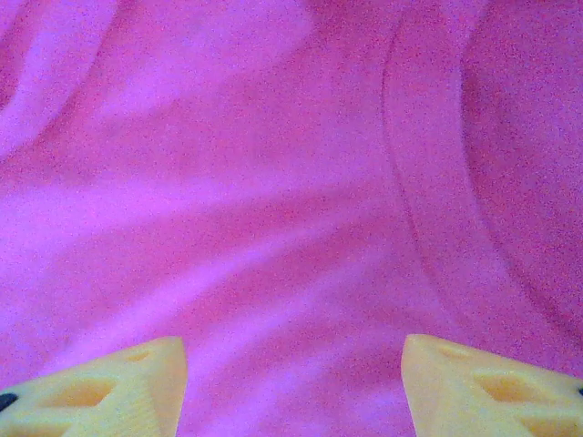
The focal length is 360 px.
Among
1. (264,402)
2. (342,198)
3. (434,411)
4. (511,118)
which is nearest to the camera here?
(434,411)

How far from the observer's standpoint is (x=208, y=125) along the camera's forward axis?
135 millimetres

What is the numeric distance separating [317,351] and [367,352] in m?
0.02

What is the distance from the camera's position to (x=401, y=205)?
0.12 meters

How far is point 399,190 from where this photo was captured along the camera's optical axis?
0.12 metres

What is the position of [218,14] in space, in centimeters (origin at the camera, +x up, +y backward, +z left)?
(7.2, -12.4, 2.4)

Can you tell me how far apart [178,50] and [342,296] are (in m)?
0.11

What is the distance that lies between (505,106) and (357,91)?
1.67 inches

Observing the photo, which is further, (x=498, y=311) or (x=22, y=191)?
(x=22, y=191)

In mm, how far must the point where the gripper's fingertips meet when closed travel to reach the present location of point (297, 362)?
57

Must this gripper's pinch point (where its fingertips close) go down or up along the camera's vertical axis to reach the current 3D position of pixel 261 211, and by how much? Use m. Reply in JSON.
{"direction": "up", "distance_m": 0.038}

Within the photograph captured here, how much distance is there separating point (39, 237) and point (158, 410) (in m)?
0.15

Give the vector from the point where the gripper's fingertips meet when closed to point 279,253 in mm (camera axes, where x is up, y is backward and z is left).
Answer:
(22, -44, 5)

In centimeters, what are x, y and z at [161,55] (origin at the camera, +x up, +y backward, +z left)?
(6.2, -13.5, 4.8)

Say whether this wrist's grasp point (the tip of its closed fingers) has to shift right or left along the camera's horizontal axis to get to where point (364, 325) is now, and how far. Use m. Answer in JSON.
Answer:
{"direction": "right", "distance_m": 0.027}

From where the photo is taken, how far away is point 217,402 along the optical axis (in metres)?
0.17

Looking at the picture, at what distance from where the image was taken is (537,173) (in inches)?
4.01

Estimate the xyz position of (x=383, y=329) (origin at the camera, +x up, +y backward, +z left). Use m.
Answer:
(-0.039, -0.129, -0.035)

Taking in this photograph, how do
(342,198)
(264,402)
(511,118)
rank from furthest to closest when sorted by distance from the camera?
1. (264,402)
2. (342,198)
3. (511,118)

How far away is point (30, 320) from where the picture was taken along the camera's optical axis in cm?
20.2

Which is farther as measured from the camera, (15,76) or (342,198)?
(15,76)

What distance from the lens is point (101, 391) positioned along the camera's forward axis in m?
0.07

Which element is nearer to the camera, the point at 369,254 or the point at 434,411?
the point at 434,411

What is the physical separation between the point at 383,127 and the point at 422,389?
0.08 metres

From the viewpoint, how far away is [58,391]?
67 mm

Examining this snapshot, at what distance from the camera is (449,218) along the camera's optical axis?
0.11 metres

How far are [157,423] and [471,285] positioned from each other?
9.8 cm
